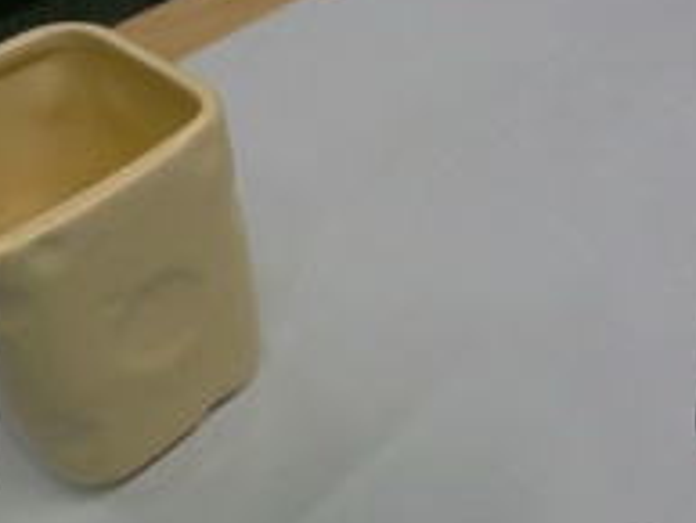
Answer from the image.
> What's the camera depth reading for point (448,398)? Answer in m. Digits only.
0.268
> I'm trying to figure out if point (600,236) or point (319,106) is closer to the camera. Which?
point (600,236)
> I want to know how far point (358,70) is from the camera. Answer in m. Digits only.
0.407
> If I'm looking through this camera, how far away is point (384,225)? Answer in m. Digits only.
0.327
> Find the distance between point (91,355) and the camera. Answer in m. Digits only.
0.197
